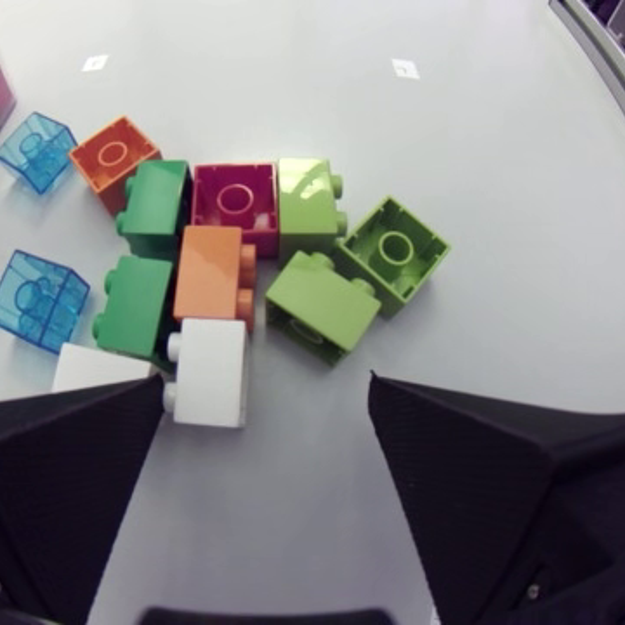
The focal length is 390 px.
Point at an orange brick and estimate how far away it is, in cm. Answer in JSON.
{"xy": [214, 296], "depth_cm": 11.9}
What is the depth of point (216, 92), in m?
0.19
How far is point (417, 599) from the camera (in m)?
0.11
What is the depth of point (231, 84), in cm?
19.6
